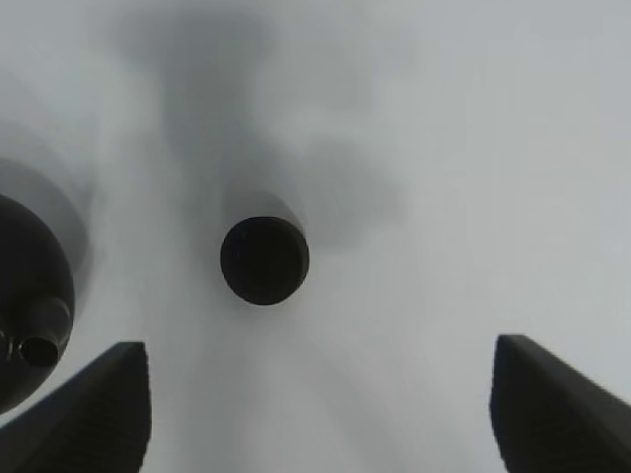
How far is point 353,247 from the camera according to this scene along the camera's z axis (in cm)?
33.3

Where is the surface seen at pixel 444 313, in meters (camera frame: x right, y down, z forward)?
(0.071, 0.042, 0.323)

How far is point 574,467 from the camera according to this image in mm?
73

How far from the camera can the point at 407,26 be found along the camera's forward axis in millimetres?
312

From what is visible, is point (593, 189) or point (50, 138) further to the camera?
point (50, 138)

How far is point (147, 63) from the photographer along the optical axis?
34.8 centimetres

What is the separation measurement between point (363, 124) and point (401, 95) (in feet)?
0.085

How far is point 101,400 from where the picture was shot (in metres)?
0.091

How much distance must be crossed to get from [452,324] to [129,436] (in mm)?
262

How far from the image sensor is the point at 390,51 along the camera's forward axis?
316 mm

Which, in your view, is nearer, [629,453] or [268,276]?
[629,453]

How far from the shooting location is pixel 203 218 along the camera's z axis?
35.7 cm

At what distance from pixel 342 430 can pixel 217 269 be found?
0.121m

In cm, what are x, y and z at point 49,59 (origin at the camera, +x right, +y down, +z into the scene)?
(-16.6, -11.0, 35.9)

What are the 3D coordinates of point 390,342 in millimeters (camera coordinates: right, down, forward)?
(42, 60, 332)

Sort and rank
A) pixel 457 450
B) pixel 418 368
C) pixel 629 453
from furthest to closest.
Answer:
pixel 418 368, pixel 457 450, pixel 629 453

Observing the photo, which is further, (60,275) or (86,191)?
(86,191)

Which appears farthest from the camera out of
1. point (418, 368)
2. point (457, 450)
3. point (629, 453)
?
point (418, 368)

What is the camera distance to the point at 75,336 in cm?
38.2

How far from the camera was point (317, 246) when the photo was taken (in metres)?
0.339

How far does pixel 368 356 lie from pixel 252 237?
0.096m

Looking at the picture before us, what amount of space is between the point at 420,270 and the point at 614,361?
10.6cm

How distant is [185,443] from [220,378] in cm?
26.7
